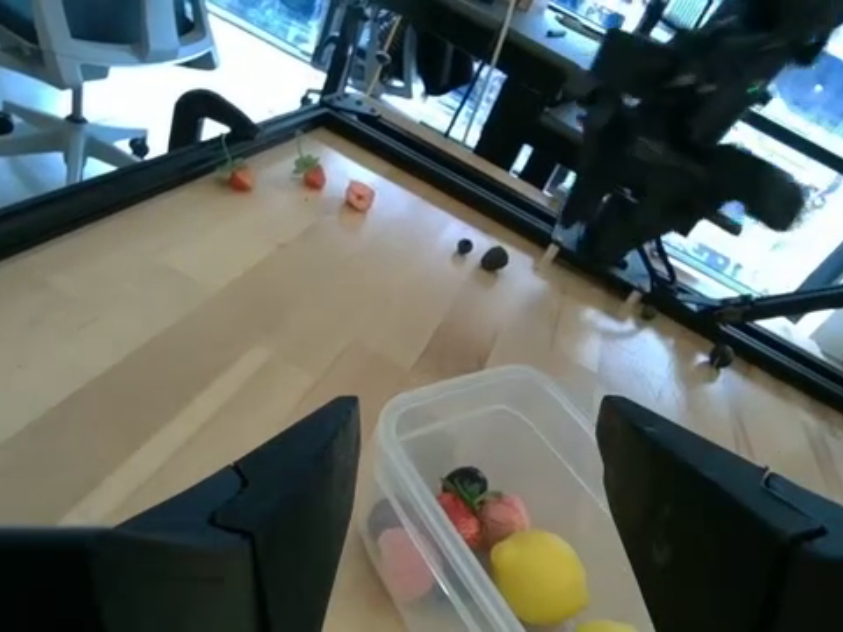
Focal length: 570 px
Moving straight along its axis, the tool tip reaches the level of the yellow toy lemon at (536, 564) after 12.9 centimeters.
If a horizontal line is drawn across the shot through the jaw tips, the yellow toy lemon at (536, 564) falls below it.
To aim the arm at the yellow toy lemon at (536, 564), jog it 4.5 centimeters right and 15.6 centimeters down.
